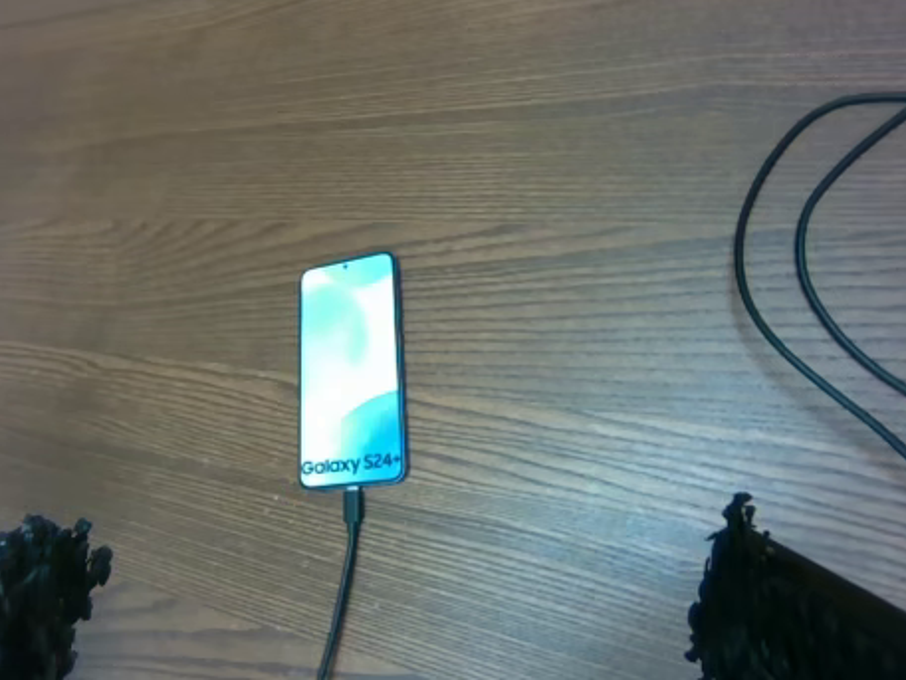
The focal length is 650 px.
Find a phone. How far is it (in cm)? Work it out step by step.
Location: (353, 435)
Edge pixels: (353, 258), (353, 484)
Size in the image = 484 − 258 = 226 px
Actual size ≈ 15.6 cm
Depth = focal length × actual size / size in the image = 650 × 15.6 / 226 = 44.9 cm
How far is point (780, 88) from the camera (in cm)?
39.6
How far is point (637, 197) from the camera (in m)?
0.408
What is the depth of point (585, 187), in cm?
42.3
